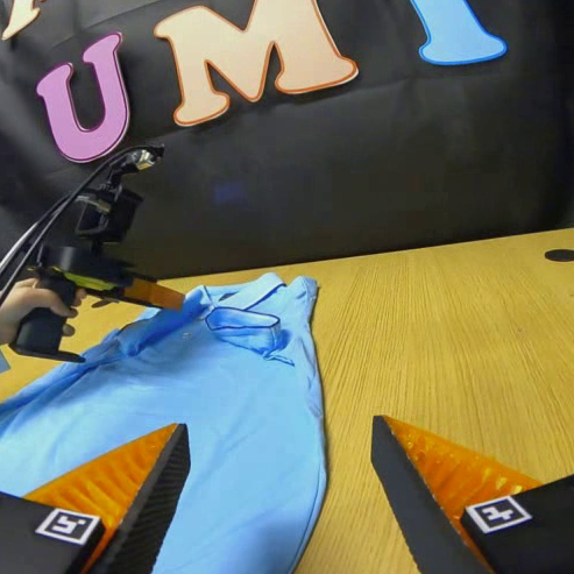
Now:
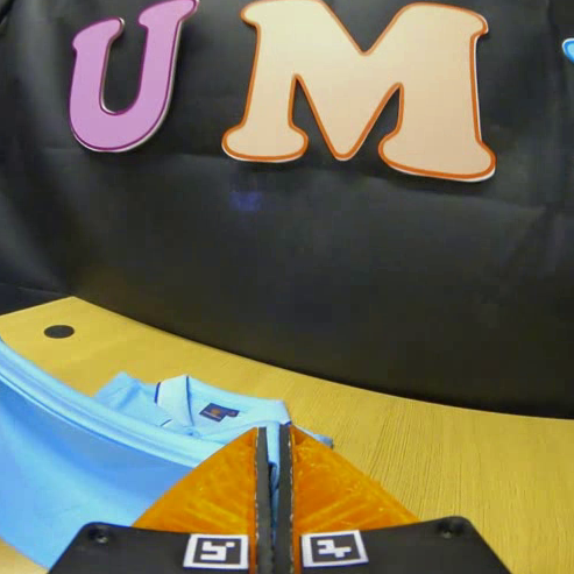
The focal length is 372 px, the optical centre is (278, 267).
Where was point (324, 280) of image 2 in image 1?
[278, 183]
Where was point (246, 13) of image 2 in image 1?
[157, 31]
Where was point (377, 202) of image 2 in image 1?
[290, 118]
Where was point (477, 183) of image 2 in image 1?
[350, 82]
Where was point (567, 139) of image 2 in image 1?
[403, 31]
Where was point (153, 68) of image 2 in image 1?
[108, 90]
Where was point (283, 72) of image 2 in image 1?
[197, 61]
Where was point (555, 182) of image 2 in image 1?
[406, 61]
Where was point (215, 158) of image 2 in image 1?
[173, 132]
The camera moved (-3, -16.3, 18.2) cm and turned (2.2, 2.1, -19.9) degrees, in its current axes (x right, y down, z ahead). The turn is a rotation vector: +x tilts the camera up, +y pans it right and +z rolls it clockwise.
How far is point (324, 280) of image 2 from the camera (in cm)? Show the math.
Same point in image 1: (278, 183)
Lens distortion: too large to triangulate
Depth ≈ 49.7 cm
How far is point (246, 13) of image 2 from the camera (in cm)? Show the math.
Same point in image 1: (157, 31)
Lens distortion: too large to triangulate
Depth ≈ 43.8 cm
